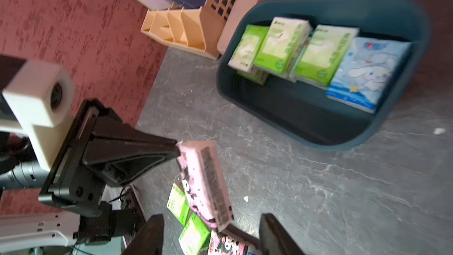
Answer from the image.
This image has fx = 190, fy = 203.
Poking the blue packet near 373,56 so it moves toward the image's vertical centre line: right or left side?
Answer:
right
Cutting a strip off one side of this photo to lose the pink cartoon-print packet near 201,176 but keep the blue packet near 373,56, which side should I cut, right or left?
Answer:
left
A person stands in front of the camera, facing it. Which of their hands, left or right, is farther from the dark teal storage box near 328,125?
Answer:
right
